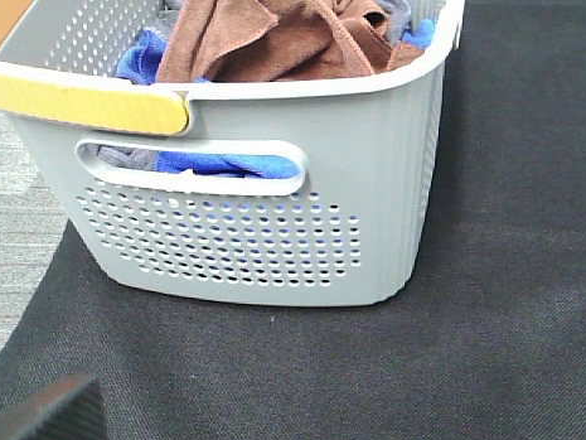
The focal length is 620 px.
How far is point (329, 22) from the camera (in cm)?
43.0
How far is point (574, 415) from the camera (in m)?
0.373
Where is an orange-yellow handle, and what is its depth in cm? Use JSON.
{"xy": [67, 100], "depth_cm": 29.6}
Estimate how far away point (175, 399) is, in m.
0.393
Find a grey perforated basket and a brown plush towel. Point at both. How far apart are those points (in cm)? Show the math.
Grey perforated basket: at (264, 232), depth ~ 36.2 cm
Brown plush towel: at (277, 28), depth ~ 45.4 cm
Gap across the image ~ 15.2 cm
Depth gap = 45.4 - 36.2 = 9.2 cm
Distance = sqrt(gap across the image**2 + depth gap**2) = sqrt(15.2**2 + 9.2**2) = 17.8 cm
